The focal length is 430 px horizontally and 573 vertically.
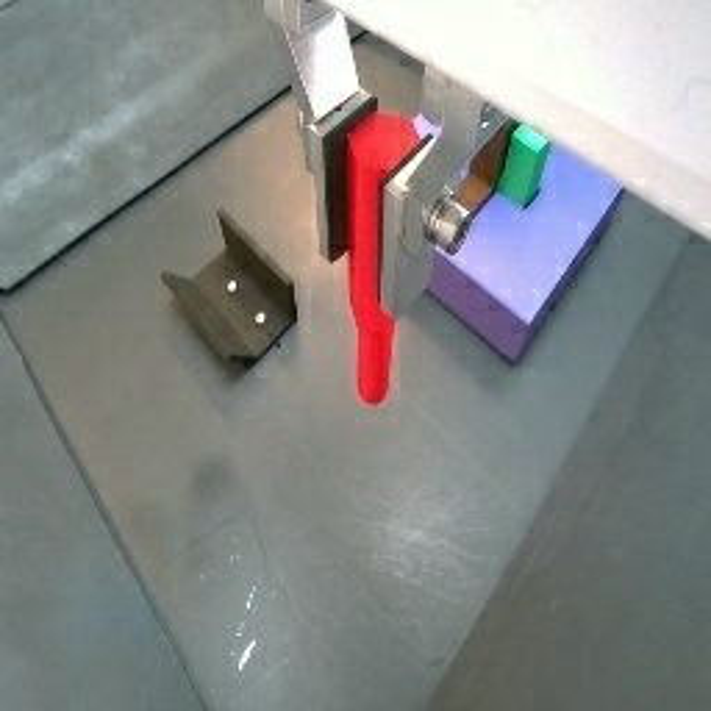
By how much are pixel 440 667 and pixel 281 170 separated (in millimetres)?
473

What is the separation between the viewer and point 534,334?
1.455 ft

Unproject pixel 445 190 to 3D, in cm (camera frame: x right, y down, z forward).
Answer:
(2.5, -3.2, 11.1)

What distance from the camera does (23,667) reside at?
26.8 centimetres

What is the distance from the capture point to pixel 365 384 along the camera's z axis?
191mm

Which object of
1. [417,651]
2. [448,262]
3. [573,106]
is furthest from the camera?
[448,262]

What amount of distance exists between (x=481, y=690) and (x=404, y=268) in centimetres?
26.0

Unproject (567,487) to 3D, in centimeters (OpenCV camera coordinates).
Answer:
(18.6, 8.4, 36.4)

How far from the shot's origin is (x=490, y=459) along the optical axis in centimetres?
39.6

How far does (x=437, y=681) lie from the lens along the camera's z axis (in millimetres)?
321

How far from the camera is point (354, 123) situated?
128mm

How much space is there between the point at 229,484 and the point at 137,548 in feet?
0.28

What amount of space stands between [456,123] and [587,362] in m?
0.41

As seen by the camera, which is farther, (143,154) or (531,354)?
(143,154)

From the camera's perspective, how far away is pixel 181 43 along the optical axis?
586mm

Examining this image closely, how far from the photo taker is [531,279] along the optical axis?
1.366ft

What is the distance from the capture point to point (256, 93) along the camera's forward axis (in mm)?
638

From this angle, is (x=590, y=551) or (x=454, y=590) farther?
(x=454, y=590)

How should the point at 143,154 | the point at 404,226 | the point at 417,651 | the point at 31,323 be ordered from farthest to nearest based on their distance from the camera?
the point at 143,154 → the point at 31,323 → the point at 417,651 → the point at 404,226

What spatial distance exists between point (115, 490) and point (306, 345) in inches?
8.15

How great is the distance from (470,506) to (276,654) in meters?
0.18

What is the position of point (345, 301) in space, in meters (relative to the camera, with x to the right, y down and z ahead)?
(-0.002, -0.045, 0.481)

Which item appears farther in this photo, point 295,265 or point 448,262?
point 295,265
